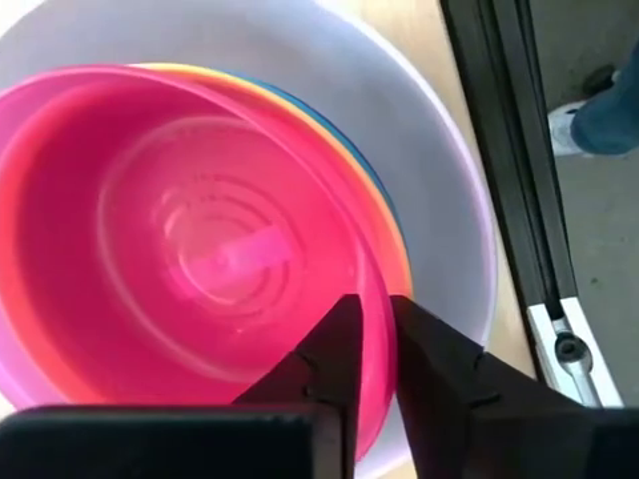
Please report the distance between the lens and the spot at pixel (24,143). [mm] Answer in a sentence. Answer: The spot at pixel (24,143) sits 120 mm from the camera.
Please report the distance between the lens and the spot at pixel (630,326). [mm] Answer in a sentence. Answer: The spot at pixel (630,326) sits 968 mm from the camera.
Please report the distance between the lens and the spot at pixel (254,321). [mm] Answer in a sentence. Answer: The spot at pixel (254,321) sits 146 mm from the camera.
Please report the distance between the lens and the spot at pixel (135,262). [mm] Answer in a sentence. Answer: The spot at pixel (135,262) sits 150 mm from the camera.
